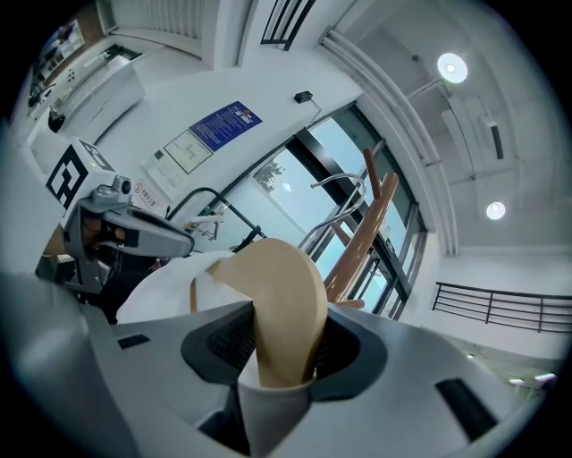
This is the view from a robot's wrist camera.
Camera-to-coat rack at 363,233 range? Reply in plain English.

From the lens, the coat rack at 363,233 is about 0.20 m away.

Could you check which is nearer to the camera, point 369,309 or point 319,218? Reply in plain English.

Between point 369,309 and point 319,218, the one closer to the camera is point 319,218.

Less than 3 m between the lens and point 349,201? Answer yes or no.

Yes

So how far away from us is point 317,215 in this picture? Reply in plain English.

The distance between the lens and point 317,215 is 1.46 m.

Are the camera and point 335,193 less than 3 m apart? Answer yes or no.

Yes

Between point 290,136 and point 328,118, which is further from where the shot was taken? Reply in plain English.

Between point 328,118 and point 290,136, the more distant from the lens is point 328,118.

How far is the coat rack at 363,233 located from point 328,118? Reply in plain English.

As the crow flies, the coat rack at 363,233 to point 328,118 is 2.23 m.

